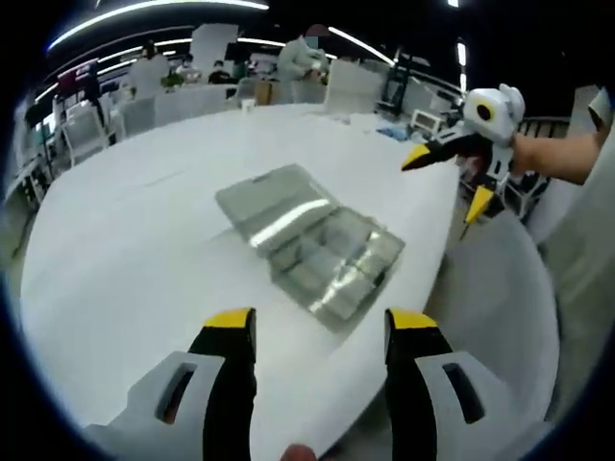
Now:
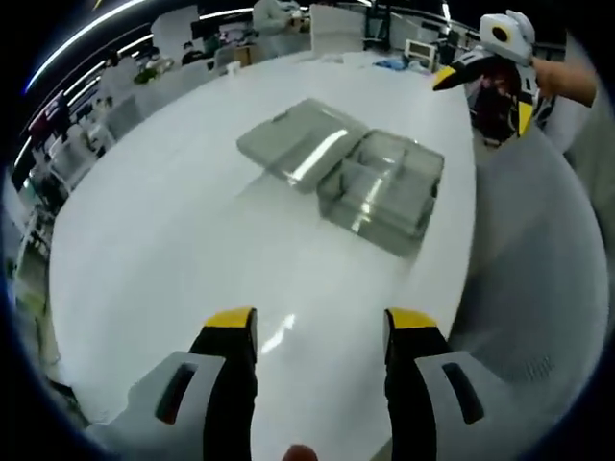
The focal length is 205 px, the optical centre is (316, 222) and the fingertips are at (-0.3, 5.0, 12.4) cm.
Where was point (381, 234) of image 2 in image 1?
[319, 311]
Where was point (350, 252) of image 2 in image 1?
[289, 321]
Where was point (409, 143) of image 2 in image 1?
[374, 226]
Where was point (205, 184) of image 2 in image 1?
[182, 220]
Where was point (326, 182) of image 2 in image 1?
[278, 254]
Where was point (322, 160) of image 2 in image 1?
[283, 231]
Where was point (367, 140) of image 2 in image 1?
[333, 217]
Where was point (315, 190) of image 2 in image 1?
[268, 258]
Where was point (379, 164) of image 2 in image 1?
[338, 242]
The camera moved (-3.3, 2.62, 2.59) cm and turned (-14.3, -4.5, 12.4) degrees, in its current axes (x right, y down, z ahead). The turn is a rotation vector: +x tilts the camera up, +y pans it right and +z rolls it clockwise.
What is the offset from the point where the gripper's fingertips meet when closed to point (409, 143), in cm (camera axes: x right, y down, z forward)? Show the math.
Match in image 1: (374, 226)
Lens distortion: too large to triangulate
Depth ~ 25.9 cm
Right of the camera ~ 13.6 cm
Down from the camera ~ -11.5 cm
From the fingertips = (right, down, depth) - fingertips = (13.6, -11.5, 25.9) - (-0.3, 5.0, 12.4) = (13.9, -16.5, 13.5) cm
Between the fingers? no
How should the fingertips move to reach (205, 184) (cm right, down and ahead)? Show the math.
Match in image 1: (182, 220)
Lens distortion: too large to triangulate
Depth ~ 28.9 cm
Right of the camera ~ -17.8 cm
Down from the camera ~ -6.1 cm
From the fingertips = (right, down, depth) - fingertips = (-17.8, -6.1, 28.9) - (-0.3, 5.0, 12.4) = (-17.5, -11.1, 16.5) cm
Between the fingers? no
